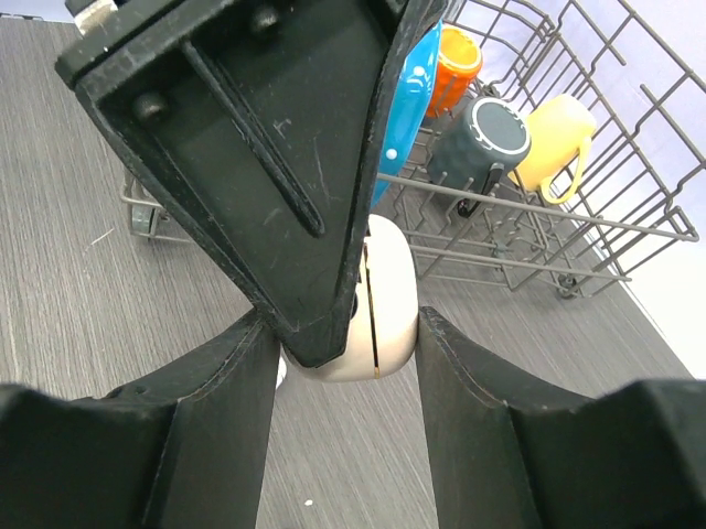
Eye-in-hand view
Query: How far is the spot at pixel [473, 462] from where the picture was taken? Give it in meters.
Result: 0.073 meters.
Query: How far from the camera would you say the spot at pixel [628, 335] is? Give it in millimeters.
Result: 542 millimeters.
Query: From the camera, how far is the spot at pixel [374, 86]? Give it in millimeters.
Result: 94 millimeters.
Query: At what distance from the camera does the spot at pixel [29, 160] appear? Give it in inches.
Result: 15.3 inches.
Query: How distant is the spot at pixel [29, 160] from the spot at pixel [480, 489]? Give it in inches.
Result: 18.4 inches.
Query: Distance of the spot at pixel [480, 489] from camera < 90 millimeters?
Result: Yes.
